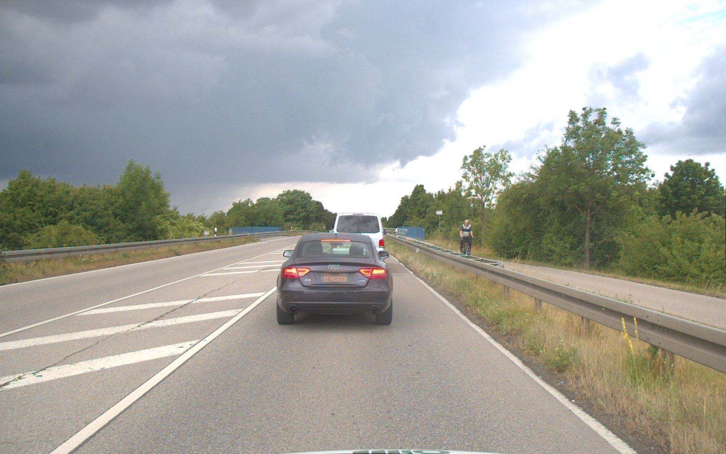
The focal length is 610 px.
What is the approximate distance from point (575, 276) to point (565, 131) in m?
6.19

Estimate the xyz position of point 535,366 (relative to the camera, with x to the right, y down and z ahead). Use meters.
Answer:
(1.84, 1.50, 6.73)

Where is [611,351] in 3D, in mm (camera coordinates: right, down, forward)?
(2556, 1283, 6429)

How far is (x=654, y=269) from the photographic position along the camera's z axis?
19411 millimetres

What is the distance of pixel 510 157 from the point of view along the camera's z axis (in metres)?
37.8

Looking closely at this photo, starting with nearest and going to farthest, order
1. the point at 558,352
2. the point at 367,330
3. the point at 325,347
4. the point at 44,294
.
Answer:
the point at 558,352
the point at 325,347
the point at 367,330
the point at 44,294

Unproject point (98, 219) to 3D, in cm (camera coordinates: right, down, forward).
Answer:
(-1508, -20, 3407)

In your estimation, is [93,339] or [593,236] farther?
[593,236]

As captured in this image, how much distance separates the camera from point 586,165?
23.8 metres

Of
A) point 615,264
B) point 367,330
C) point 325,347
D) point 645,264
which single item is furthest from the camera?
point 615,264

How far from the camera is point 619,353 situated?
20.3 feet

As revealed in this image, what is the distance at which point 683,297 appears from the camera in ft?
44.9

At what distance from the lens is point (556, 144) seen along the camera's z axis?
2383 centimetres

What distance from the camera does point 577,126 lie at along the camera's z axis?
23010 mm

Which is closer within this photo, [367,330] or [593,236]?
[367,330]

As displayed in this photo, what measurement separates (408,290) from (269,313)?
5.05 m

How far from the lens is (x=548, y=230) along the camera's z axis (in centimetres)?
2770

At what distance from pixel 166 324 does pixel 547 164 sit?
18386 millimetres

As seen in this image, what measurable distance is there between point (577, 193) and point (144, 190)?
2588 cm

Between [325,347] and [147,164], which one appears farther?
[147,164]

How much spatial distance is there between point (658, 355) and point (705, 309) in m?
7.26

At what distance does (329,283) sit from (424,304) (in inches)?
155

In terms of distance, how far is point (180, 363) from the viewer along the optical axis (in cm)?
673
